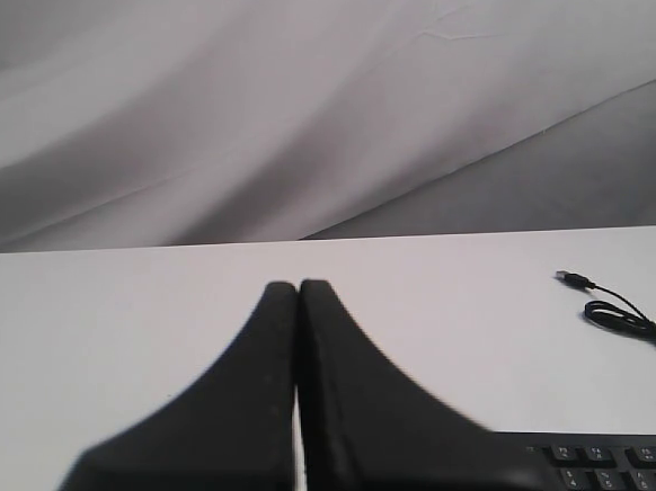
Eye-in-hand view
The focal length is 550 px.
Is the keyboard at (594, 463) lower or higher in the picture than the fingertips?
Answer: lower
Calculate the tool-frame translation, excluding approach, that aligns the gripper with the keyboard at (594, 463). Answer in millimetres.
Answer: right 134 millimetres, down 130 millimetres
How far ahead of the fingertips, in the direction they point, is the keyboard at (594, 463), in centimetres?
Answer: about 9.4 centimetres
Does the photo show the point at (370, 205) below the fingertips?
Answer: no
